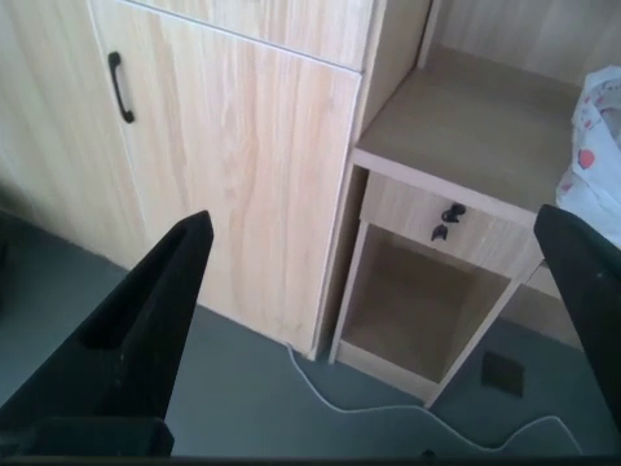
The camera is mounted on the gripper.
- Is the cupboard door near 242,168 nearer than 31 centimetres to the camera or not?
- Nope
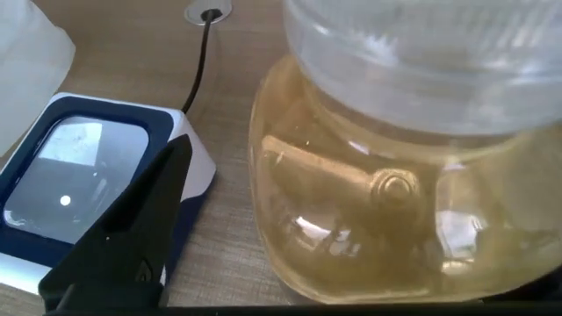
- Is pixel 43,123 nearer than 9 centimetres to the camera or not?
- Nope
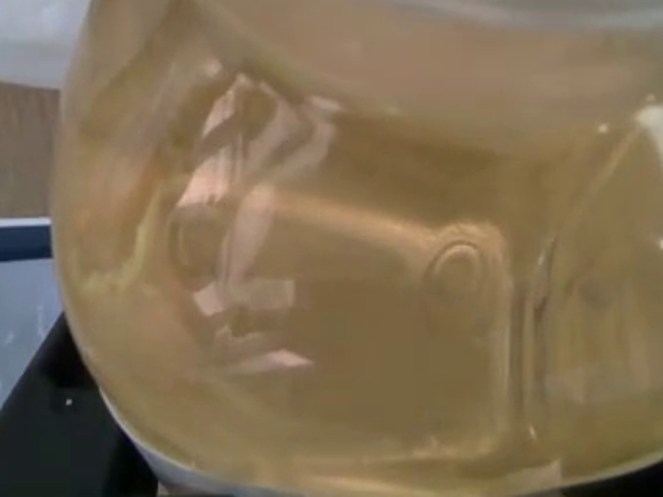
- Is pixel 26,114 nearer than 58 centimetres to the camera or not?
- Yep
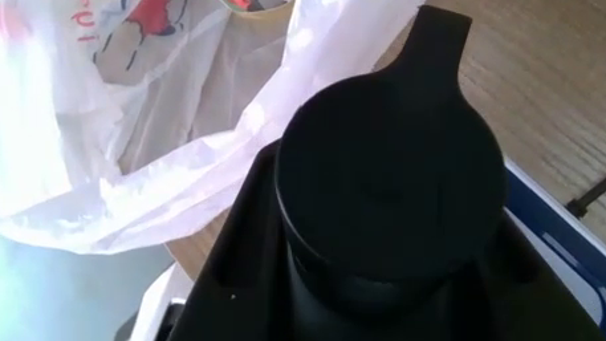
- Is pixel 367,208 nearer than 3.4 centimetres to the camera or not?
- Nope
